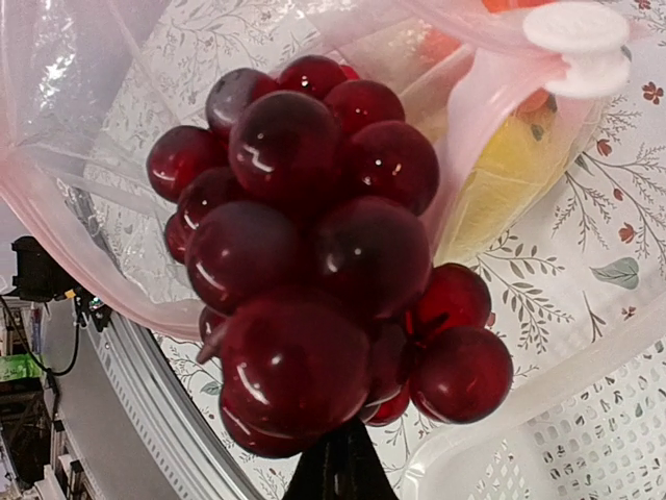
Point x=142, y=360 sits 39.1 cm from the camera.
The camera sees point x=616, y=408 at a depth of 15.7 cm.
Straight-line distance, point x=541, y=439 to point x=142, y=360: 43.4 cm.
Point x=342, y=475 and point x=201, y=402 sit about 32.0 cm from each other.
